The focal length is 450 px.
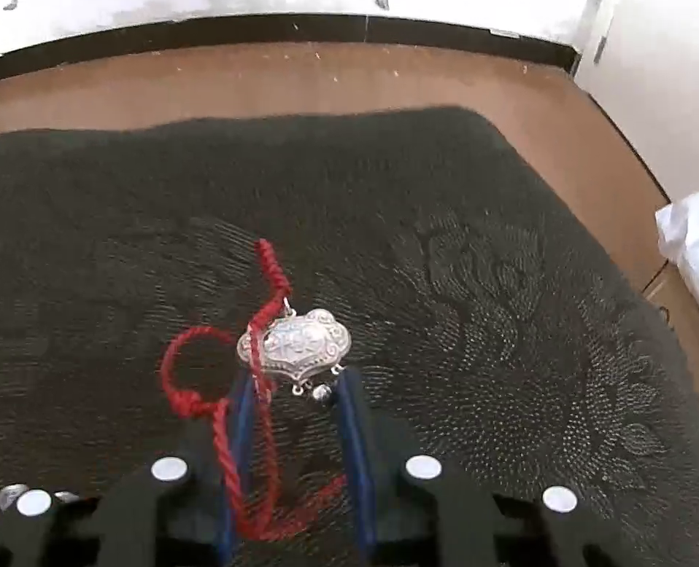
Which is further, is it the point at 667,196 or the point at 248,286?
the point at 667,196

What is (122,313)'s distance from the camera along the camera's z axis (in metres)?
0.200

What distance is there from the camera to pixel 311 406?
0.186 m

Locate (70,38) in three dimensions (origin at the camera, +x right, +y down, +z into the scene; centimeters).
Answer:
(-90.2, -82.3, 110.3)

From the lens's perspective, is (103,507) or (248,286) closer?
(103,507)

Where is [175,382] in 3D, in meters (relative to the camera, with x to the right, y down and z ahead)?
(-0.076, 0.044, 0.184)

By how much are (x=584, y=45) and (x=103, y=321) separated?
172.3 centimetres

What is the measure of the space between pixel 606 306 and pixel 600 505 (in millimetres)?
117

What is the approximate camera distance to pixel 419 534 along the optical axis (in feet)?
0.216

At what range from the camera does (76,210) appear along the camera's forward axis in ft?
0.773

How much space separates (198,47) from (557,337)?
1.428 m

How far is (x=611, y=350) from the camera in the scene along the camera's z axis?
21.7 centimetres

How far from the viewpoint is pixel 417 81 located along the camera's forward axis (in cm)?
121.9

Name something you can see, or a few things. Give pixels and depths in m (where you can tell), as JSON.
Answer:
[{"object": "red cord necklace", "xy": [222, 439]}, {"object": "silver lock pendant", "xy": [295, 340], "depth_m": 0.124}]

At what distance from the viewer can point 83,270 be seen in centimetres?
21.1

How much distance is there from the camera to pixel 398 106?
3.695 feet

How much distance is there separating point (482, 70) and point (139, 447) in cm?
149.0

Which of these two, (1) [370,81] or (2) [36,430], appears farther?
(1) [370,81]
